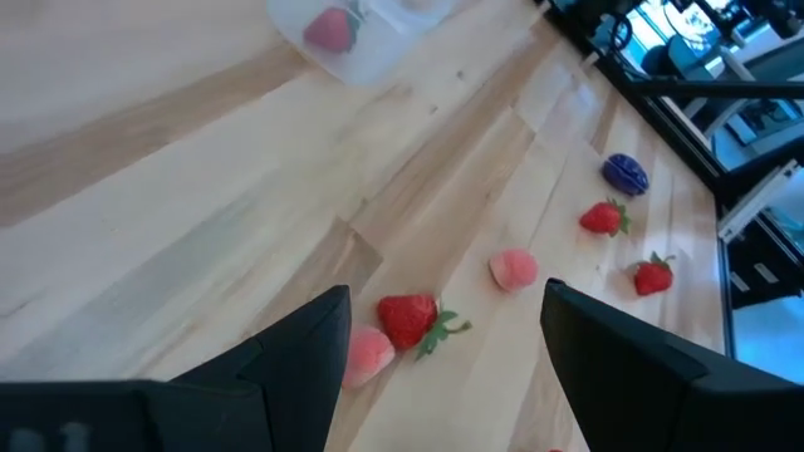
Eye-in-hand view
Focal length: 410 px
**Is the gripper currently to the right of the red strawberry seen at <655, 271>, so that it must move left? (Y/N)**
N

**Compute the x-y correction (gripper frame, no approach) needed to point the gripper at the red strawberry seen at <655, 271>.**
23.3 cm to the right / 11.8 cm down

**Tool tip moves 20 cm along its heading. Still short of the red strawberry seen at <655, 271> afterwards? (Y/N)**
Y

